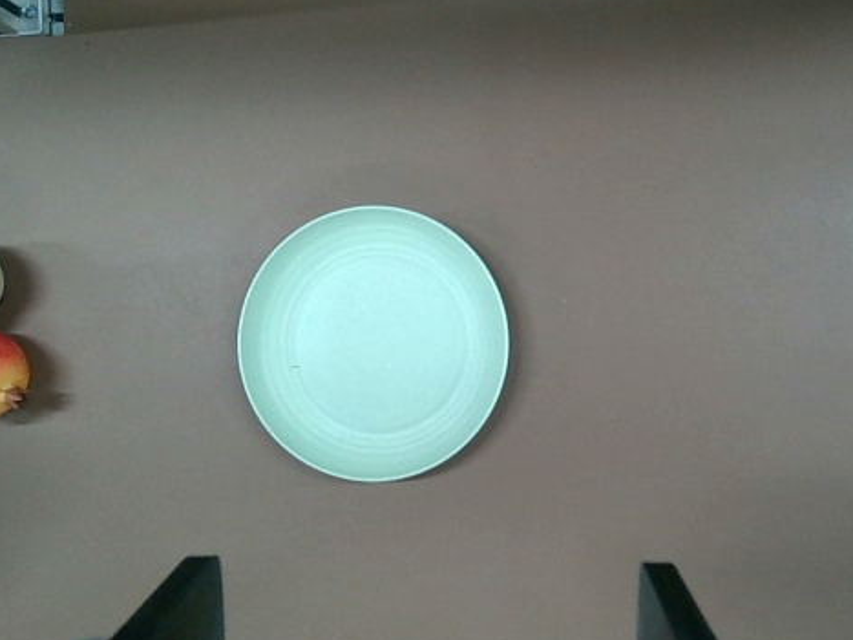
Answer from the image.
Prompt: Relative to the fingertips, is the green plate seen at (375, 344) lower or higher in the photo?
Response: higher

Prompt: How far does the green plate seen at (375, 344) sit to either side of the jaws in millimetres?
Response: 76 millimetres to the left

